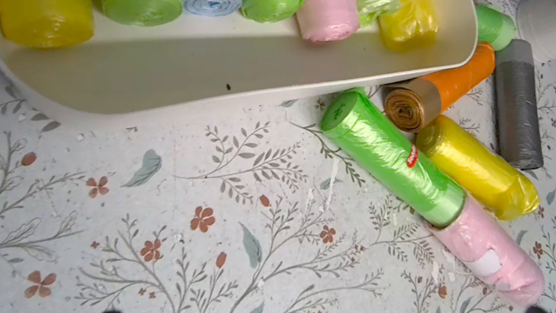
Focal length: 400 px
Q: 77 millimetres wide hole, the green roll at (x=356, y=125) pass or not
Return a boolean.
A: True
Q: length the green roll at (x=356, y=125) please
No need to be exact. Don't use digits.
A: One hundred fifty millimetres
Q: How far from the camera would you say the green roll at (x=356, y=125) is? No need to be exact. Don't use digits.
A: Three hundred fourteen millimetres
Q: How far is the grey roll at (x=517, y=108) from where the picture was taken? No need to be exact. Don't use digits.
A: Four hundred sixty-three millimetres
